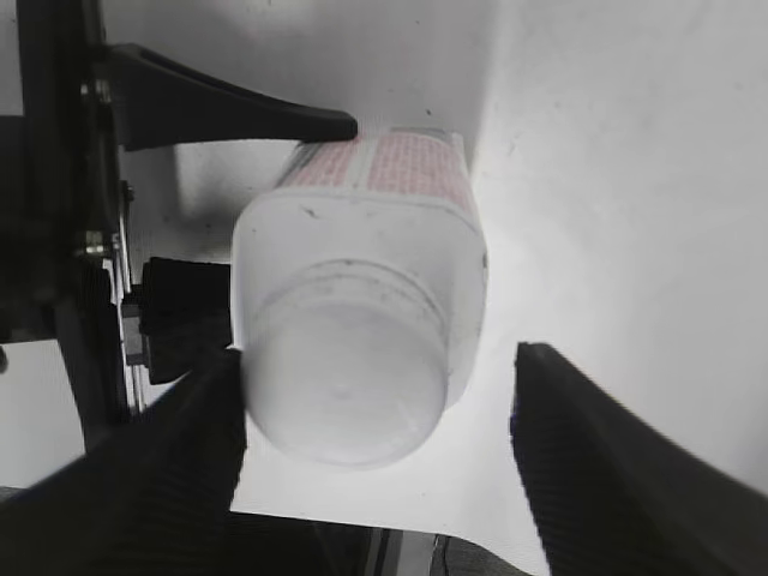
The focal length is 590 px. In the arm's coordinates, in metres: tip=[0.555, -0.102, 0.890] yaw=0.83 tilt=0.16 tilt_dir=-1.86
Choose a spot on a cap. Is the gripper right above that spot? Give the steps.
Cap: at (342, 384)
Where the gripper would land: (381, 389)
Error right in the image ≈ -0.005 m
Error up in the image ≈ 0.012 m
Image right, in the arm's axes = (cos(yaw), sin(yaw)) = (cos(0.83), sin(0.83)) = (0.675, 0.738)
Image up, in the arm's axes = (-sin(yaw), cos(yaw)) = (-0.738, 0.675)
Move = error right × image right + error up × image up = -0.005 × (0.675, 0.738) + 0.012 × (-0.738, 0.675) = (-0.012, 0.004) m
New position = tip + move = (0.555, -0.102) + (-0.012, 0.004) = (0.543, -0.098) m
Distance to move = √((-0.012)² + 0.004²) = 0.013 m
Lined up (within 0.02 m)? 0.013 < 0.02, so yes
